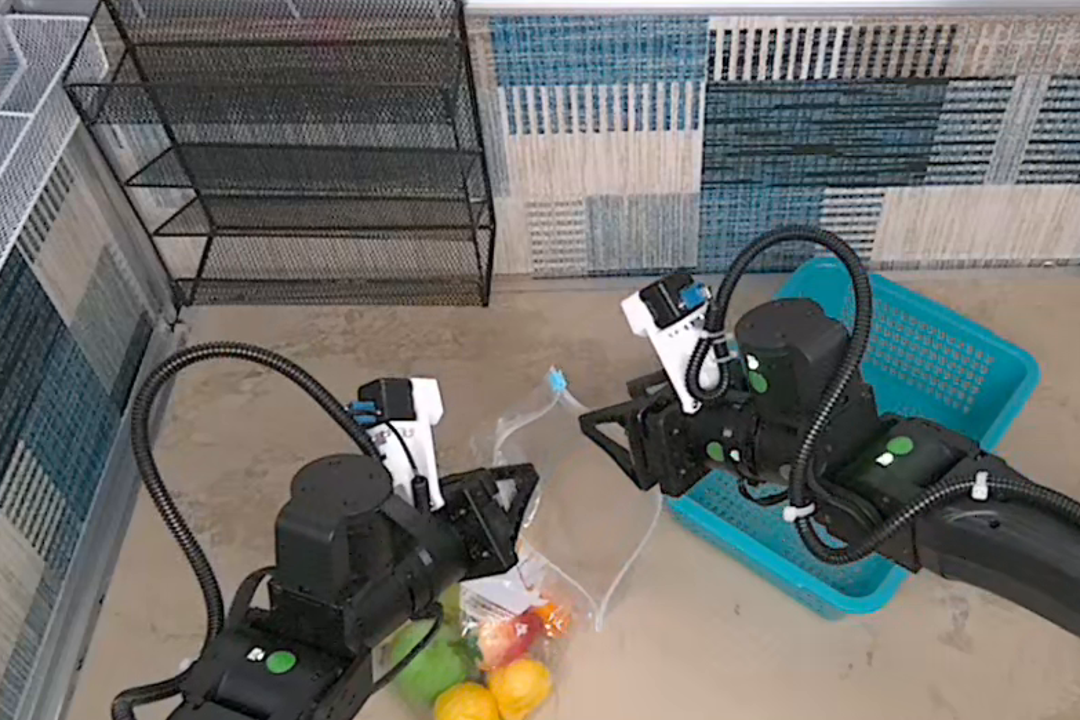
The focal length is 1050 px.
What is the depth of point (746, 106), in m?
1.095
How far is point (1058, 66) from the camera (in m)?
1.059
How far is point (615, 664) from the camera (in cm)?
94.1
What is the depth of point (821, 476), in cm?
63.5
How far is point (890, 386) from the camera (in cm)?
112.0
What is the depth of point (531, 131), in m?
1.115
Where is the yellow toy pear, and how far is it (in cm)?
(468, 712), 85.3 cm
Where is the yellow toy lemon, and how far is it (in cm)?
(523, 687), 87.7 cm
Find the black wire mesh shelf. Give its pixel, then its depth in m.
(290, 149), 1.124 m
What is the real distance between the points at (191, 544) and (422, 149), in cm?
60.4
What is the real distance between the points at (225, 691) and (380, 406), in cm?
20.4
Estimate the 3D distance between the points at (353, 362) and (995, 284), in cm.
74.6
